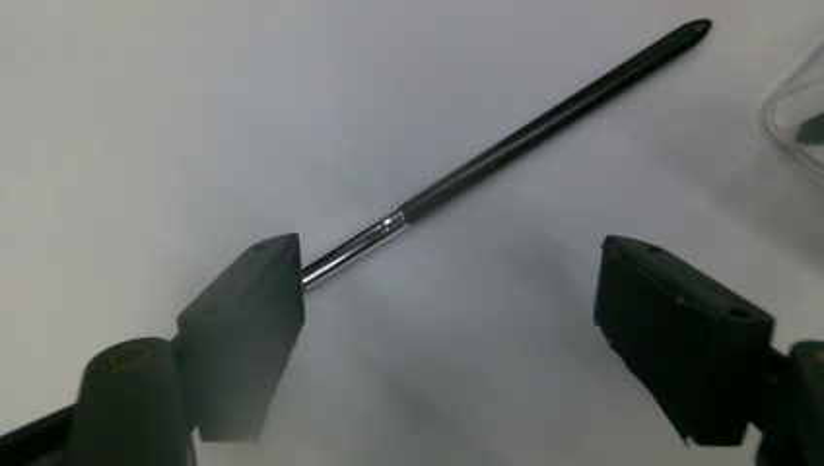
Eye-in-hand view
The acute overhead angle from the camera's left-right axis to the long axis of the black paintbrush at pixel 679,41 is 32°.
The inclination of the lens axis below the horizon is 80°.
